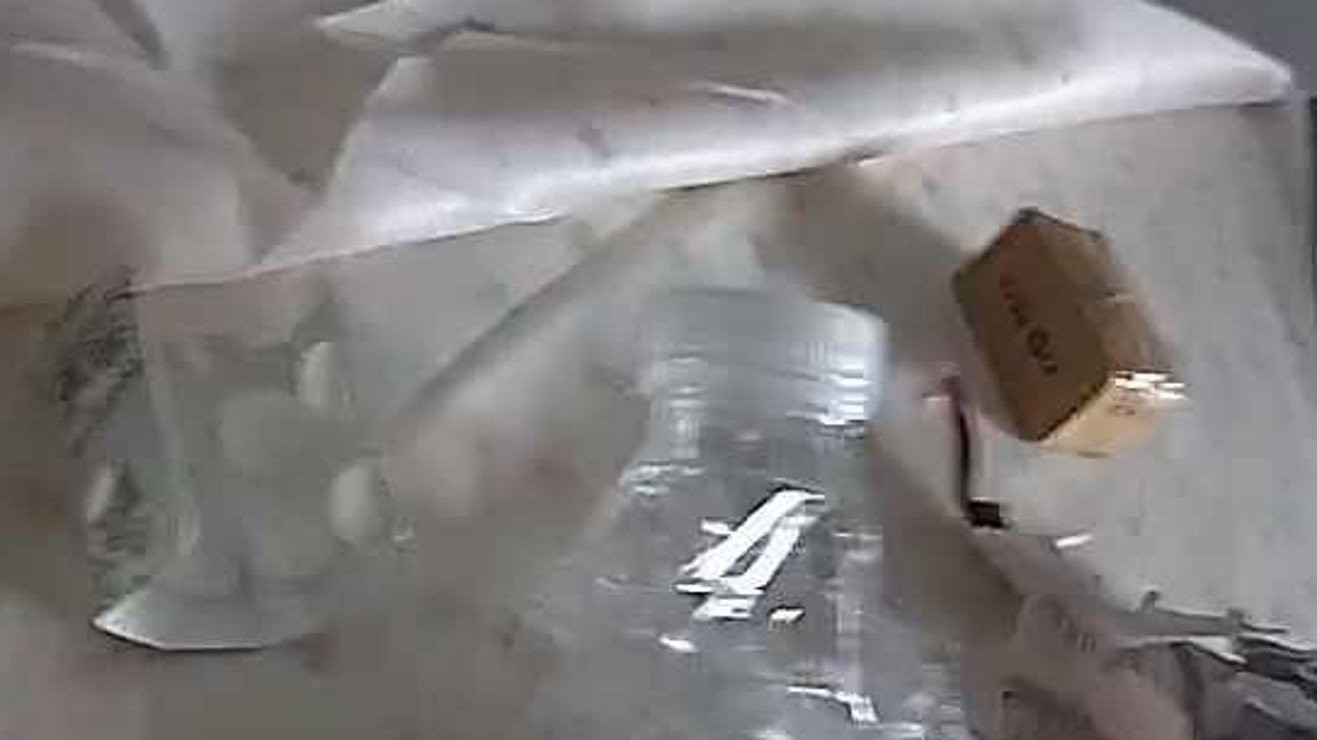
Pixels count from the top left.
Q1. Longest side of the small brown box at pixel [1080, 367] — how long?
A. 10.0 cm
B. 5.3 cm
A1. B

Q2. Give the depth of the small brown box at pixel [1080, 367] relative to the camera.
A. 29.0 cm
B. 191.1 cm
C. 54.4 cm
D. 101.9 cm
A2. A

